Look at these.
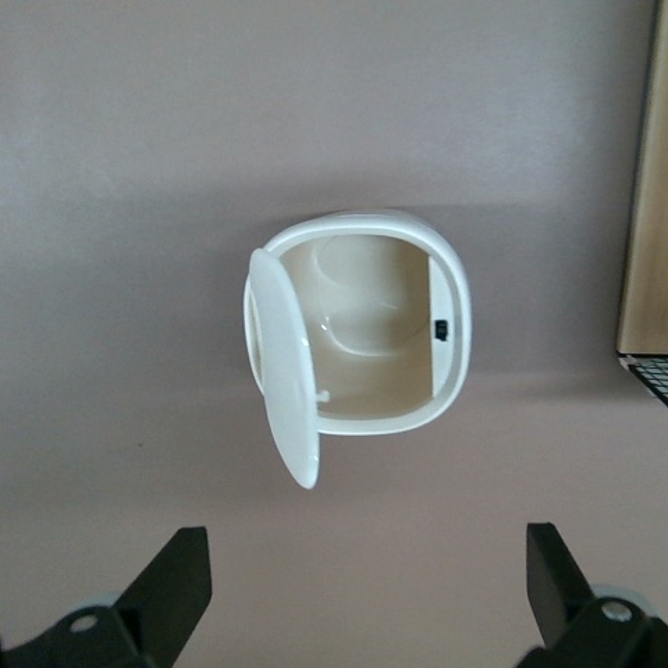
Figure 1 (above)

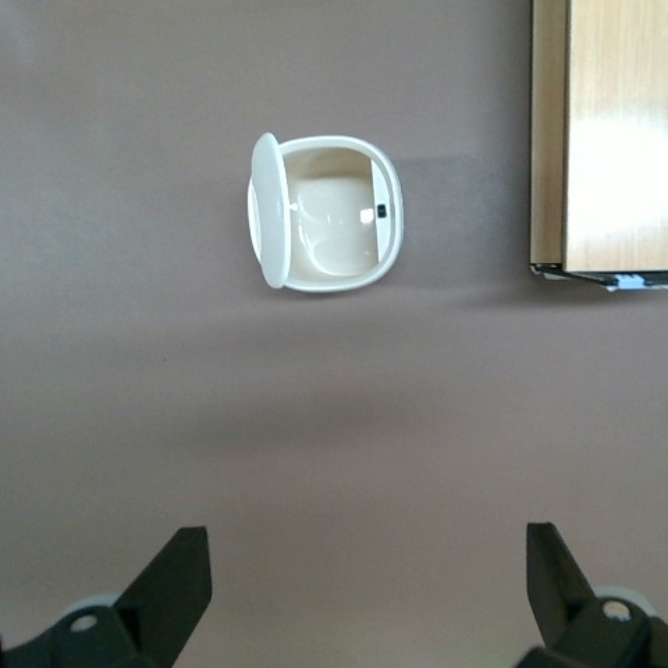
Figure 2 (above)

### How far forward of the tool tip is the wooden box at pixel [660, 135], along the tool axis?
roughly 28.1 centimeters

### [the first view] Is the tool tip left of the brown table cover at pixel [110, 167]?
no

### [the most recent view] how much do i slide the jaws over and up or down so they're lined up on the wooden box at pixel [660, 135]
right: 20.4 centimeters / up: 17.3 centimeters

